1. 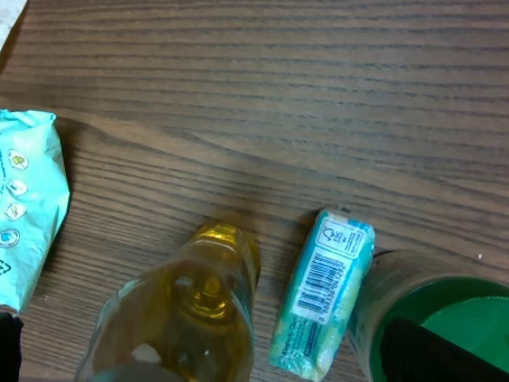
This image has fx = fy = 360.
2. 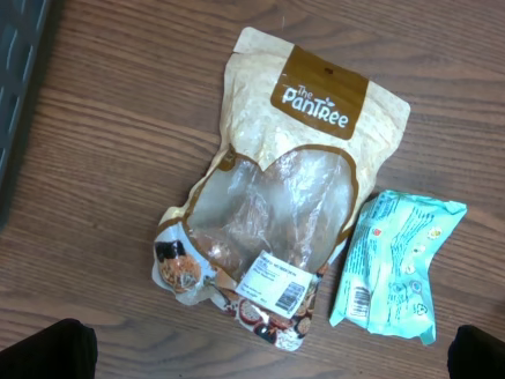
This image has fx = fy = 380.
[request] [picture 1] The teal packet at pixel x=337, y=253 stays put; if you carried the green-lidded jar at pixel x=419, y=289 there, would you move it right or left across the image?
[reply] Left
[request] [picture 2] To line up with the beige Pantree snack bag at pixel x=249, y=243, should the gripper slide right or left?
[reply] Left
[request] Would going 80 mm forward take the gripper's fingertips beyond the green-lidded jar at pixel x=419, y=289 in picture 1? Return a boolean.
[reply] True
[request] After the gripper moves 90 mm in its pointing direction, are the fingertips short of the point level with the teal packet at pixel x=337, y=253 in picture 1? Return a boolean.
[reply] False
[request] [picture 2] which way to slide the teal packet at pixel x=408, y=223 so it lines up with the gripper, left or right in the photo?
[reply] Left
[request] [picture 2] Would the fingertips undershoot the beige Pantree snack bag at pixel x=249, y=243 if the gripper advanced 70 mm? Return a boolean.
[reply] True
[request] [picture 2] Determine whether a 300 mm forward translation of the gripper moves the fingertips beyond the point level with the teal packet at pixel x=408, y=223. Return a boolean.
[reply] True
